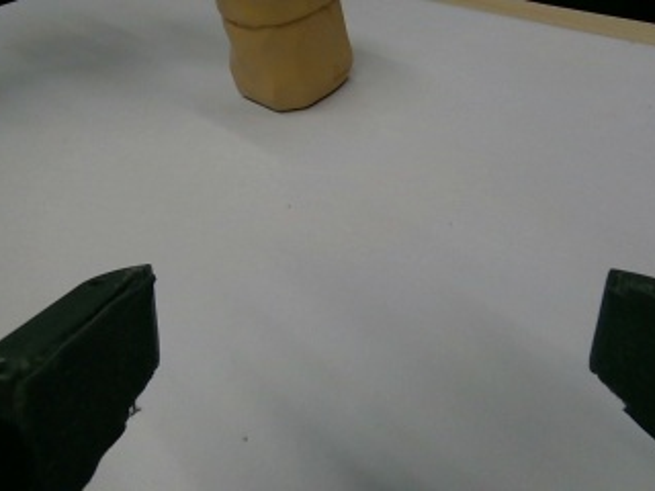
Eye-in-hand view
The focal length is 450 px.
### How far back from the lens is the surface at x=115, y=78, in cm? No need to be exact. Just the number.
36

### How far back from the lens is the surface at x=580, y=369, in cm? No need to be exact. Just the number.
16

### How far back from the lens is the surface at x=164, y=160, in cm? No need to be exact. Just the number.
28

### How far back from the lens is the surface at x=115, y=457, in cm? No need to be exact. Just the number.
16

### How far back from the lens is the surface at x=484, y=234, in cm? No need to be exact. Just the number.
21

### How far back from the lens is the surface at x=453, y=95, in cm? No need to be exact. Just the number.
30

